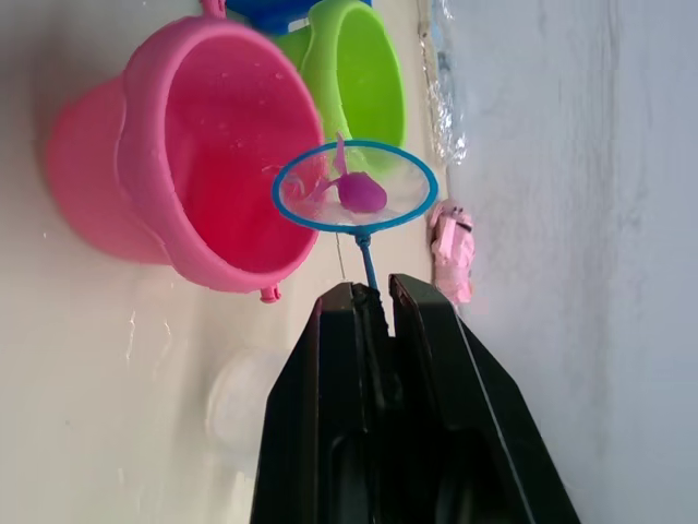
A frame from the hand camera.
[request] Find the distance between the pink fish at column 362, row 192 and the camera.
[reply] Around 18.5 cm
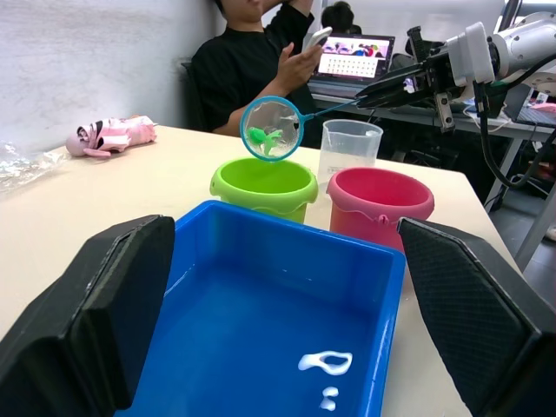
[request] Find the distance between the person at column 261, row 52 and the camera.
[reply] Around 108.7 cm
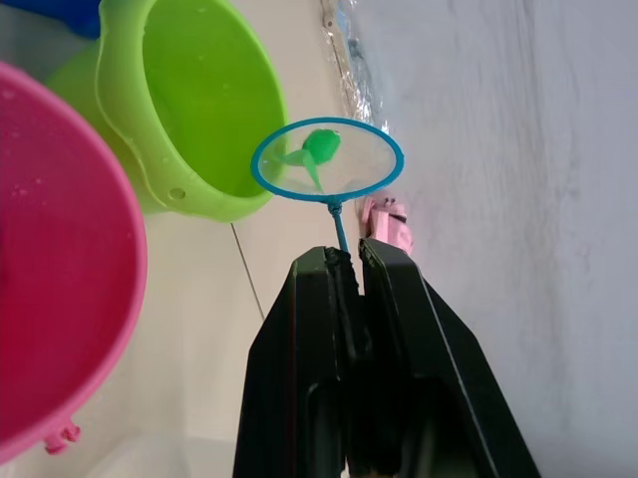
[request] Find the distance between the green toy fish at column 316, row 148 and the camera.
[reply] Around 19.9 cm
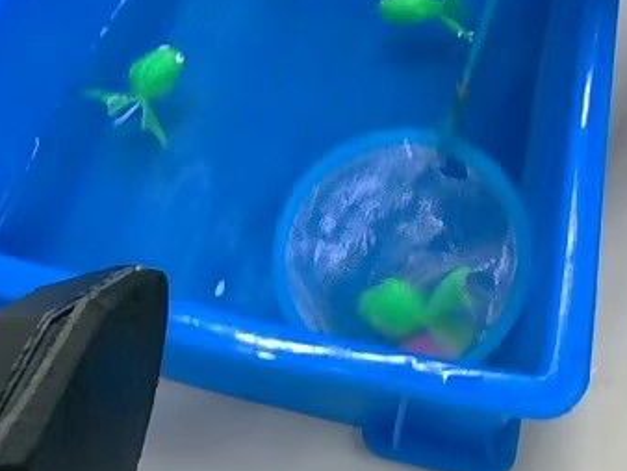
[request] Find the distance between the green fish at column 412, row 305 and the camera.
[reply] Around 20.7 cm
